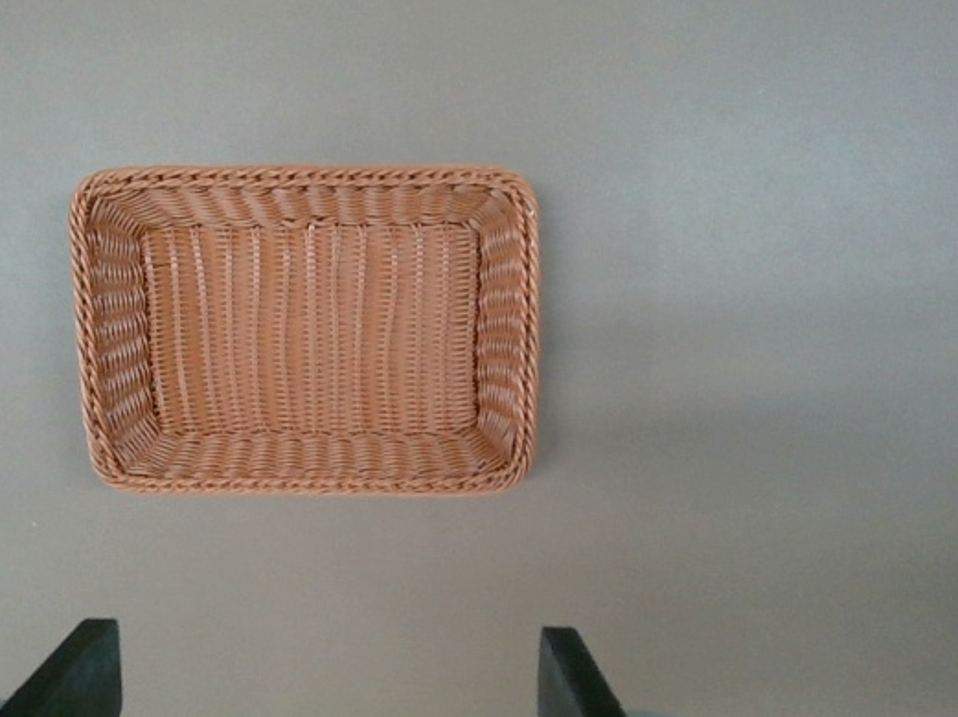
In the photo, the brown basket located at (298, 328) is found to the left of the gripper.
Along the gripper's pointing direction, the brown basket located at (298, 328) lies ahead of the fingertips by 433 millimetres.
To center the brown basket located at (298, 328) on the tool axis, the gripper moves 54 millimetres to the left and 80 millimetres up.
